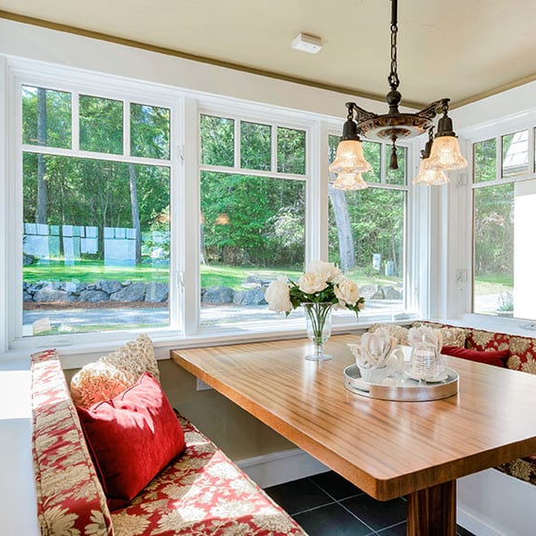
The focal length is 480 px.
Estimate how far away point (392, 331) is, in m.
2.942
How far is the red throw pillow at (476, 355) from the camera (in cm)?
266.4
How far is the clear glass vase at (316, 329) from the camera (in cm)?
223.0
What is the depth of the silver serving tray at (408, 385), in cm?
161.7
